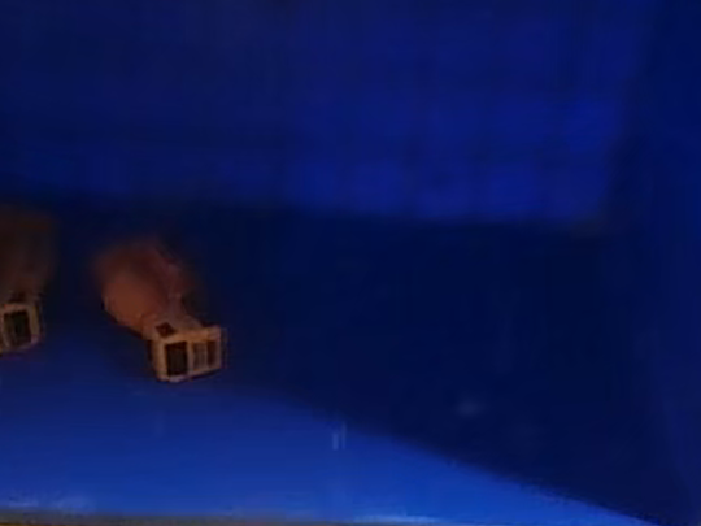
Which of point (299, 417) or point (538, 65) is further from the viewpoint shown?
point (538, 65)

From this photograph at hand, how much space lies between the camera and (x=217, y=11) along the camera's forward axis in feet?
2.16

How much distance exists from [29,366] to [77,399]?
3.7cm

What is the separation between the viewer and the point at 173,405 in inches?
23.13

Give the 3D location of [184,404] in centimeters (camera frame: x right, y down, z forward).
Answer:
(-9.6, 8.2, 58.9)

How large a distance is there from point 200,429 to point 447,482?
14.3 centimetres

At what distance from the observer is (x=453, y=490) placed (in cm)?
56.2

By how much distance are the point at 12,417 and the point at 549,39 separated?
1.308 feet

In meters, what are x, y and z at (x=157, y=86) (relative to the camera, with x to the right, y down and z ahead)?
(-0.127, -0.115, 0.678)

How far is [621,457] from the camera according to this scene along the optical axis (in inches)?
22.05

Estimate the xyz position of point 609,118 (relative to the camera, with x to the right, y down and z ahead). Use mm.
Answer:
(167, -92, 672)

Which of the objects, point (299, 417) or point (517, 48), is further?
point (517, 48)

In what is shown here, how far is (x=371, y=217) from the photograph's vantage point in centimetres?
73.7

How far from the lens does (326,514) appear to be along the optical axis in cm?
55.2

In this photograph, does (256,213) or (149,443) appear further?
(256,213)

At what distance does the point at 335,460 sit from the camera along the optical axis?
1.891 feet

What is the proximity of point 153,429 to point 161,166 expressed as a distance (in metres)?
0.20

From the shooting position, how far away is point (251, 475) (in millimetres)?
565

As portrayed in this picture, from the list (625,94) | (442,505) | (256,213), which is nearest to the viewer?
(442,505)

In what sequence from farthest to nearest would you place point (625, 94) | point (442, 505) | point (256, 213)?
point (256, 213), point (625, 94), point (442, 505)

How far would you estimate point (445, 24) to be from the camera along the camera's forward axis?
2.190ft

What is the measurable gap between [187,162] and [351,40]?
0.449ft

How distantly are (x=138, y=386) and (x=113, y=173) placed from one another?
0.17 m
